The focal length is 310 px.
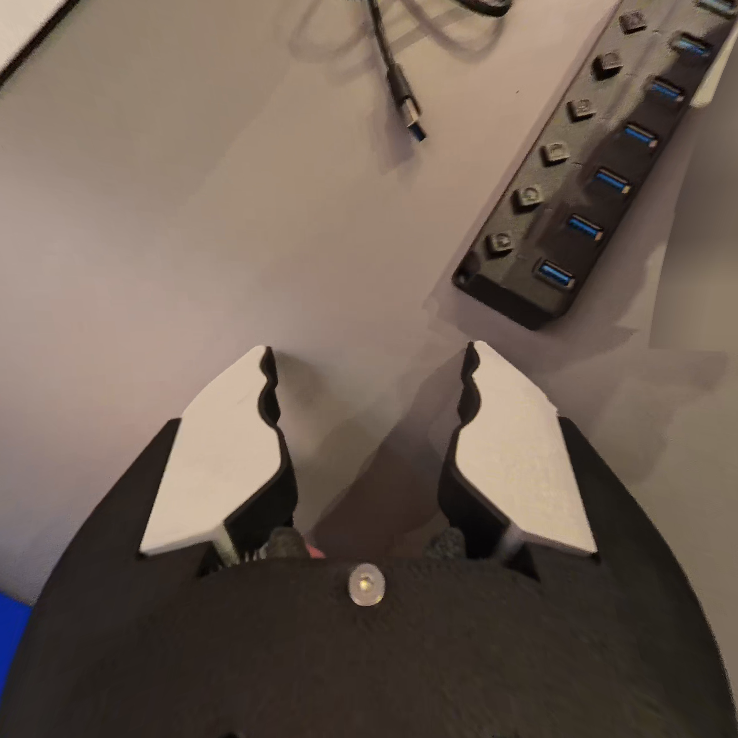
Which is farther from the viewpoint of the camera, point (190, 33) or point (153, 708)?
point (190, 33)

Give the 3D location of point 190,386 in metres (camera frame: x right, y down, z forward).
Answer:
(-0.083, 0.008, 0.145)

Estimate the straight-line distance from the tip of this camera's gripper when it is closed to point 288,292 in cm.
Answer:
4.6

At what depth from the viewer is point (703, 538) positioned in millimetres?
132

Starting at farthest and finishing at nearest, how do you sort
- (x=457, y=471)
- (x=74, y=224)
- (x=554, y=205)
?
(x=74, y=224)
(x=554, y=205)
(x=457, y=471)

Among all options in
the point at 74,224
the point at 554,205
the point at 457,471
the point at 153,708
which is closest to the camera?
the point at 153,708

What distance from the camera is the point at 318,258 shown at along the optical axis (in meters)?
0.148

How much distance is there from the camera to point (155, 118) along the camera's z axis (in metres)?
0.156

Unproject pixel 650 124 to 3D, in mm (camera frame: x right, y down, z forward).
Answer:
(113, -98, 124)

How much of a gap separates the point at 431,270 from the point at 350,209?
0.049 meters

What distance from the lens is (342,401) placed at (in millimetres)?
142

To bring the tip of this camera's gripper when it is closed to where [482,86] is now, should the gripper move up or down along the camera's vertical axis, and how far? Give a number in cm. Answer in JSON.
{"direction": "up", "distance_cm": 12.7}

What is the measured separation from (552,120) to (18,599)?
1.021ft

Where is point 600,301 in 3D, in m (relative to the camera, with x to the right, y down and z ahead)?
(0.106, -0.031, 0.141)

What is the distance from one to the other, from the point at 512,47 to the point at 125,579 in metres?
0.245

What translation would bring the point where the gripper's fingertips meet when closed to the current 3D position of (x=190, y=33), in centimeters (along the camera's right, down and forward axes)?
(-9.2, -16.2, 1.6)

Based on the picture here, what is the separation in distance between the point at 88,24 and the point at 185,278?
0.148 metres

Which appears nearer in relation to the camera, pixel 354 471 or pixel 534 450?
pixel 534 450

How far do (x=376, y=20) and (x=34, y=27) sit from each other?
0.175 meters

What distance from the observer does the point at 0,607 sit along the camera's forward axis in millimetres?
131

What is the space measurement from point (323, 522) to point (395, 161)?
0.566 feet

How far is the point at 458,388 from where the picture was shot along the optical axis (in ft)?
0.461

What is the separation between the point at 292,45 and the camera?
156mm

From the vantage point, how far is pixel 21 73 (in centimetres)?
16.0

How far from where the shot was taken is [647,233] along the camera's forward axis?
0.468 feet

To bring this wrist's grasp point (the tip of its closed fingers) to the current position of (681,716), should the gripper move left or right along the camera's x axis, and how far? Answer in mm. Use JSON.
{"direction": "right", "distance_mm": 40}

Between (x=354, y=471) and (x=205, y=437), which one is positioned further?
(x=354, y=471)
